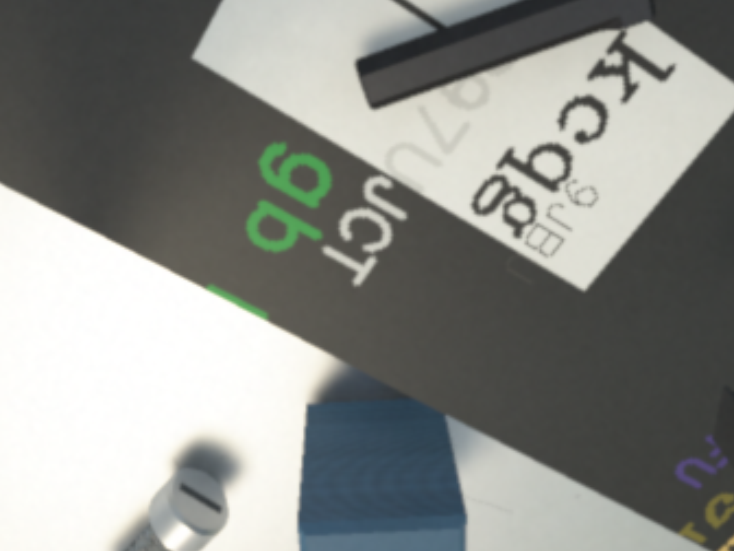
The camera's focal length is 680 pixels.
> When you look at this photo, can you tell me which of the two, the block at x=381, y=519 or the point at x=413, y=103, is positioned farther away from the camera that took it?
the block at x=381, y=519
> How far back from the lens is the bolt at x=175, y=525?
roughly 139 mm
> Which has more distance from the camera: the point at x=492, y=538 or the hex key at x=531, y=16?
the point at x=492, y=538
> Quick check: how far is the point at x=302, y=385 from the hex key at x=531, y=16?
roughly 89 mm
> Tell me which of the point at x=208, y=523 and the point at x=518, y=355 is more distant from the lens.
the point at x=208, y=523
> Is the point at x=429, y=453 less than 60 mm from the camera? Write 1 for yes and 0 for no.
0
